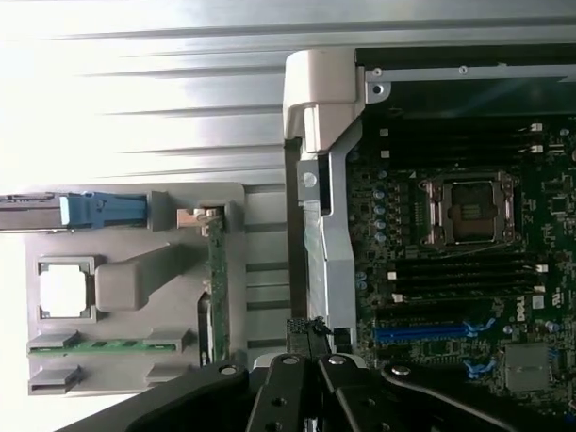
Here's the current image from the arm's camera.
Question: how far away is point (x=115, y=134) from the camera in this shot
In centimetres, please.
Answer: 37.2cm

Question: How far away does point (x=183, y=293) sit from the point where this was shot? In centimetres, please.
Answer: 37.1cm

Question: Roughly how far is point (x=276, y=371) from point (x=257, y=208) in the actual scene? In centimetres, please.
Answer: 28.2cm

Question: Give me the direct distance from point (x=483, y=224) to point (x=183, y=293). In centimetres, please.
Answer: 30.4cm

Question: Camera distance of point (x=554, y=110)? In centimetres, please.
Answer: 35.1cm

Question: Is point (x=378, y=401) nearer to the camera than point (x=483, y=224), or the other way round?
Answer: point (x=378, y=401)

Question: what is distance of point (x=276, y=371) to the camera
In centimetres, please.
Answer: 10.0cm

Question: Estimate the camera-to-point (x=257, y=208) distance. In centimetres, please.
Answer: 37.6cm

